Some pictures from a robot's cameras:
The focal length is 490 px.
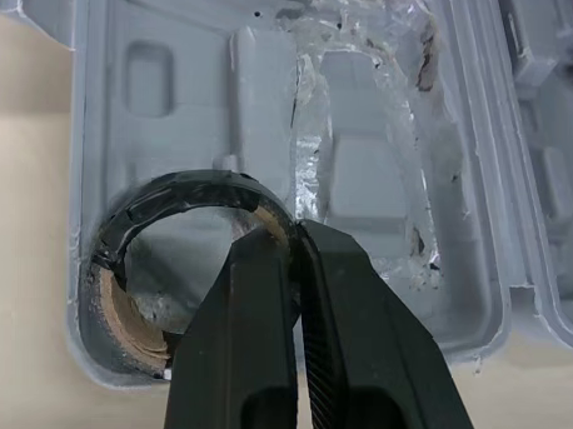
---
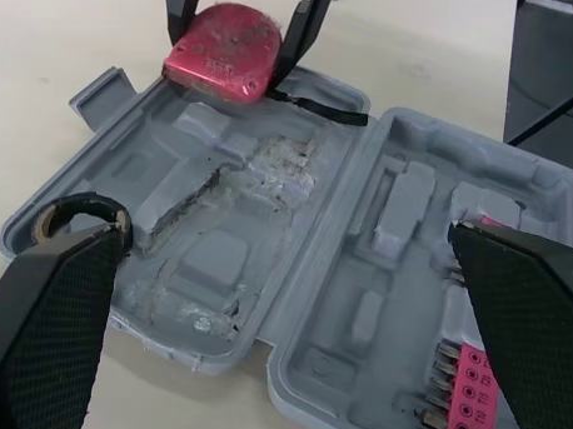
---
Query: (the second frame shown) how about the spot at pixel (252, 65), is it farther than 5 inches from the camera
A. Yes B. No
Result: A.
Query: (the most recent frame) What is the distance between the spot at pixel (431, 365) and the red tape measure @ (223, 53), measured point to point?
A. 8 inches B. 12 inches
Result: A.
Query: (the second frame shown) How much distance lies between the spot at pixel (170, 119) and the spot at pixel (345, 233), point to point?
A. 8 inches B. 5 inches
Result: B.
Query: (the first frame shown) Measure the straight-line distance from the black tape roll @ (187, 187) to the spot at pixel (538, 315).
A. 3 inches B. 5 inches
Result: B.
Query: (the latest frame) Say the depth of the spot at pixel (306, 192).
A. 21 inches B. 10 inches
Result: B.
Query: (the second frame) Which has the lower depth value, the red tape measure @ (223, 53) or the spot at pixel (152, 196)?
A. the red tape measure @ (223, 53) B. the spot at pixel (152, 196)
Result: B.
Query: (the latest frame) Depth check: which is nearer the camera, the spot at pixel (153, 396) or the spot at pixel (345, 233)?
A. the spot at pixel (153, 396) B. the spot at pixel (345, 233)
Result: A.
